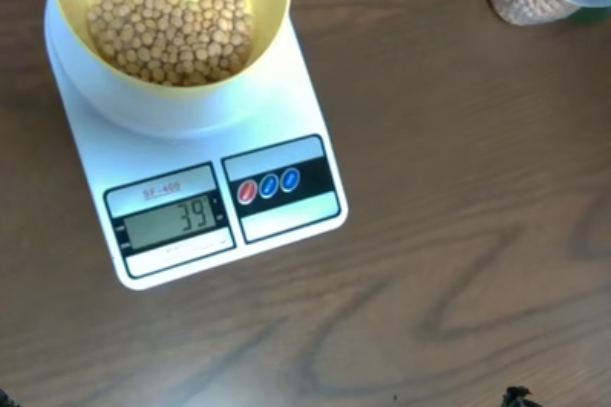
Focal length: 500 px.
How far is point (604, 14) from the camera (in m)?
0.402
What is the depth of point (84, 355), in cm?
30.1
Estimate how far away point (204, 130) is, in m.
0.294
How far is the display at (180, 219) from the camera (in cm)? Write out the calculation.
Real size ≈ 5.1 cm
Edges: (129, 234), (212, 210)
Apparent size = √((212 - 129)² + (234 - 210)²) = 86 px
Distance = focal length × real size / apparent size = 500 × 5.1 / 86 = 29.7 cm
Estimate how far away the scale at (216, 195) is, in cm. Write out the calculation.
Real size ≈ 15.0 cm
Edges: (78, 148), (308, 77)
Apparent size = √((308 - 78)² + (148 - 77)²) = 241 px
Distance = focal length × real size / apparent size = 500 × 15.0 / 241 = 31.1 cm
